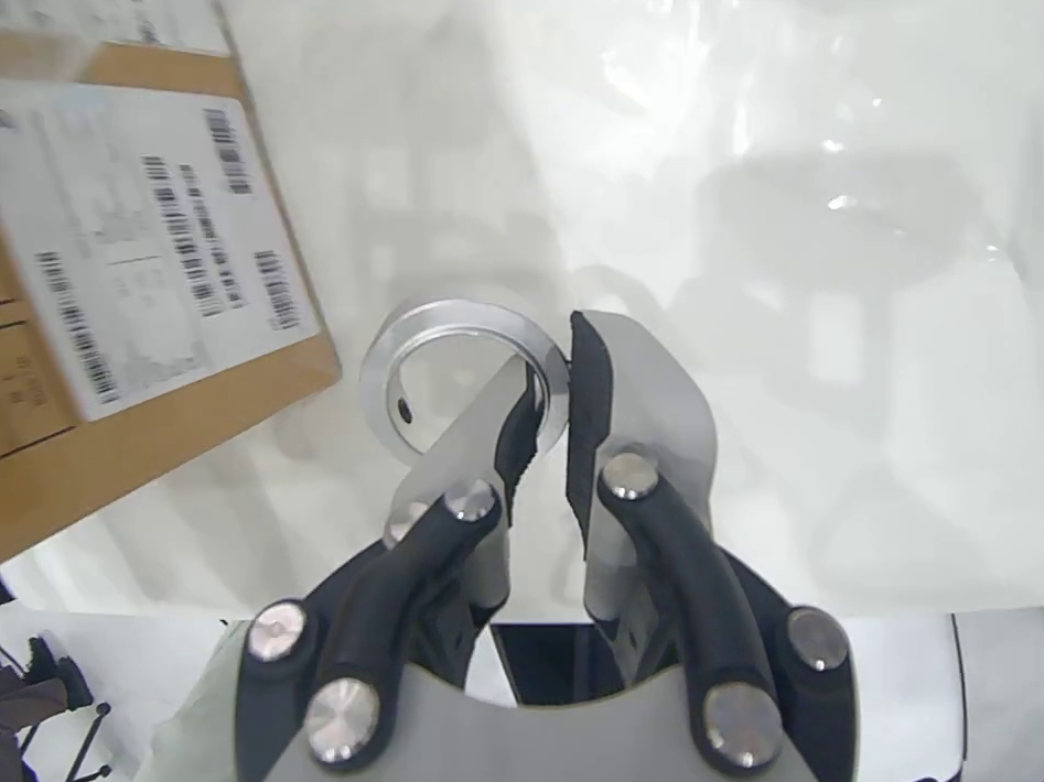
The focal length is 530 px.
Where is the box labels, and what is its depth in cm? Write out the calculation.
Location: (128, 218)
Edges: (88, 82), (202, 378)
Size in pixels = sqrt((202 - 88)**2 + (378 - 82)**2) = 317 px
Physical size ~ 10.0 cm
Distance from the camera = focal length * physical size / size in pixels = 530 * 10.0 / 317 = 16.7 cm
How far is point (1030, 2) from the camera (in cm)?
11.9
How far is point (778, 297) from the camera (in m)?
0.17
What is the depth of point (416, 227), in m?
0.21
